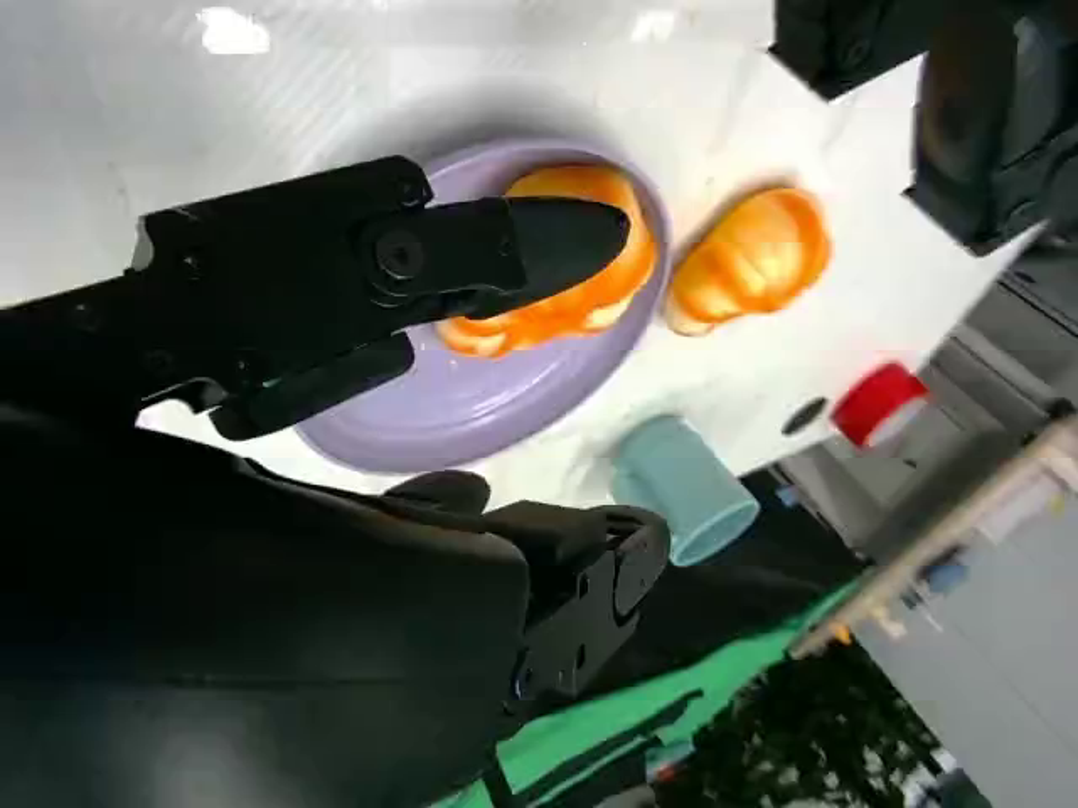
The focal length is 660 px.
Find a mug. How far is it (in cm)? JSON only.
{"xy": [683, 489], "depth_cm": 49.2}
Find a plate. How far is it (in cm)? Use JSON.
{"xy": [440, 423], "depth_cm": 35.6}
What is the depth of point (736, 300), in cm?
37.6
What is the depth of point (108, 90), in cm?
18.3
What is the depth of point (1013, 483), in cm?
168.9
